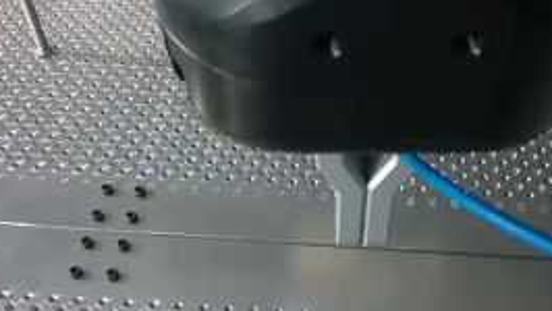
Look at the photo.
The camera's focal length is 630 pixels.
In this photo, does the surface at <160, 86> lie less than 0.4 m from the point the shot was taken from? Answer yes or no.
No
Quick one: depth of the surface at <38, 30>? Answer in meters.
Approx. 0.708 m
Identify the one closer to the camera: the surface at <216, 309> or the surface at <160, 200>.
The surface at <216, 309>
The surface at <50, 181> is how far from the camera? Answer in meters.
Approx. 0.596 m
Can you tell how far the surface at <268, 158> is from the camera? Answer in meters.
Approx. 0.612 m
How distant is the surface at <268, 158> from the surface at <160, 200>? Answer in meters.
Approx. 0.110 m
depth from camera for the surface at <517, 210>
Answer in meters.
Approx. 0.557 m
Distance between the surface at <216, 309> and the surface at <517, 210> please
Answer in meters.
Approx. 0.282 m
